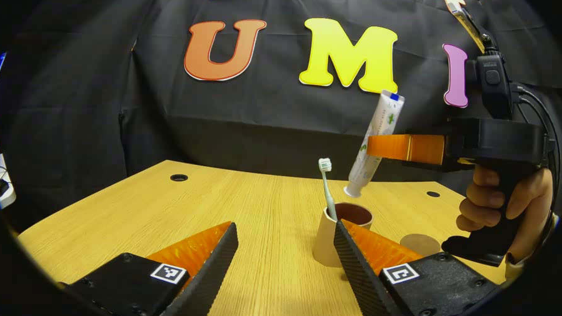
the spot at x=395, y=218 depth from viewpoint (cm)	38.9
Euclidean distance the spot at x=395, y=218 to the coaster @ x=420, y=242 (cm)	11.0
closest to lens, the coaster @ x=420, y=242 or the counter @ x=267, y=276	counter
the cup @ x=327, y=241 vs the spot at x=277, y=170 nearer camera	cup @ x=327, y=241
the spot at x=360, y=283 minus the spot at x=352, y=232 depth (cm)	-4.5
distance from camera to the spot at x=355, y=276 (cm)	9.0
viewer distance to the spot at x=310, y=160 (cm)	65.2
